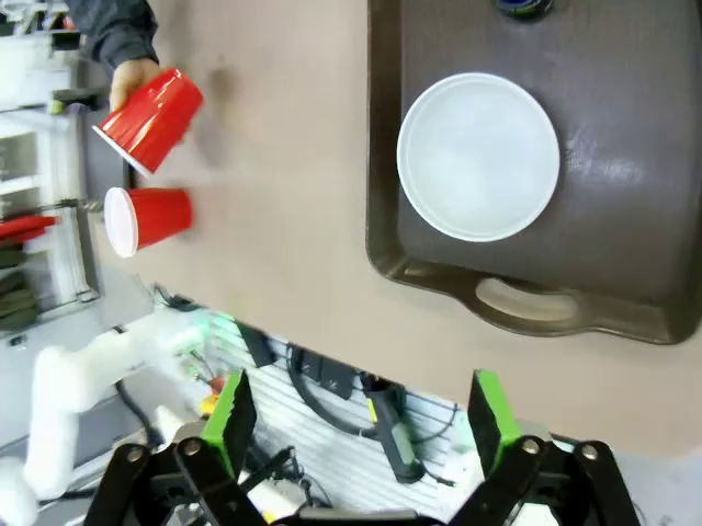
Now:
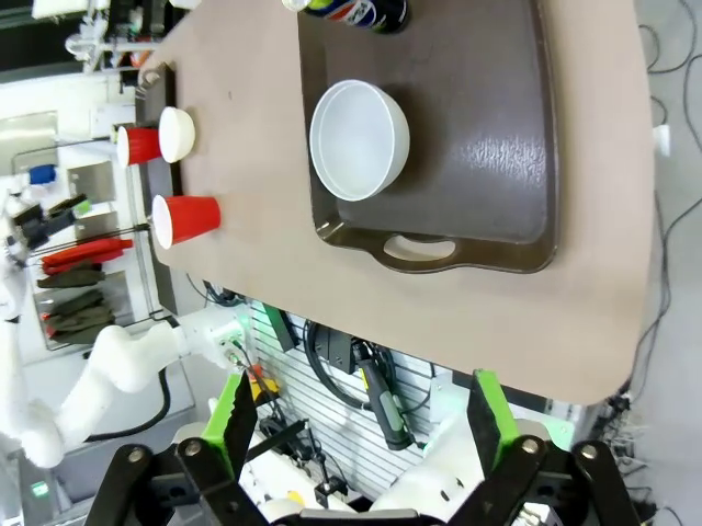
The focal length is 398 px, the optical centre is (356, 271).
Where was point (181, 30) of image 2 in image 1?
out of view
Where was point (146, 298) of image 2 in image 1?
[71, 278]
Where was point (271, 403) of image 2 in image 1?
hidden
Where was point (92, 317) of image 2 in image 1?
[17, 301]
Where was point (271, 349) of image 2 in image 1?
[239, 361]
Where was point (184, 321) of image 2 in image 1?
[134, 328]
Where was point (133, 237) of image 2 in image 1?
[58, 214]
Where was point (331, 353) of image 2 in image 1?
[324, 376]
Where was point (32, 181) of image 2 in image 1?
out of view
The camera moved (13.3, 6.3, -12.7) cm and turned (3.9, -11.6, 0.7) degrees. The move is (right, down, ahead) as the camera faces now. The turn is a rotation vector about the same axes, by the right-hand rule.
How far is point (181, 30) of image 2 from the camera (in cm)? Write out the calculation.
Same point in image 1: out of view, so can't triangulate
Depth by eye: about 68.7 cm
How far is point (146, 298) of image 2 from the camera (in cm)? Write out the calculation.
Same point in image 1: (71, 278)
Lens distortion: too large to triangulate
Depth by eye: about 401.7 cm
